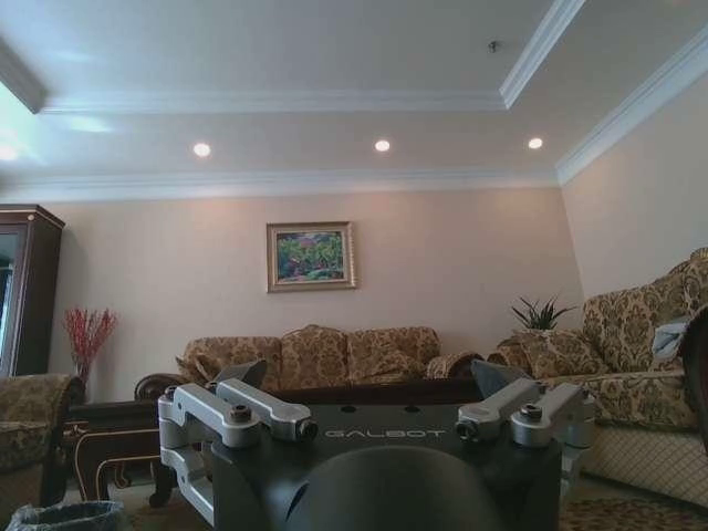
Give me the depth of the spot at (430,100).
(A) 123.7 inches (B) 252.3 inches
A
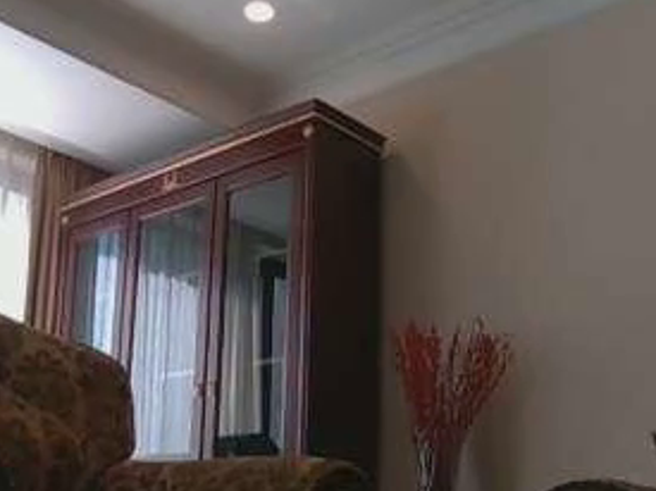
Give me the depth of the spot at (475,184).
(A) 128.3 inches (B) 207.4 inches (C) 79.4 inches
A
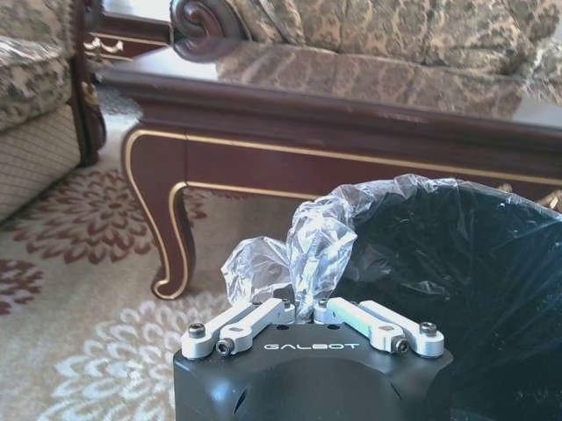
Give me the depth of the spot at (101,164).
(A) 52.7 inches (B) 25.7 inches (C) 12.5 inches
A
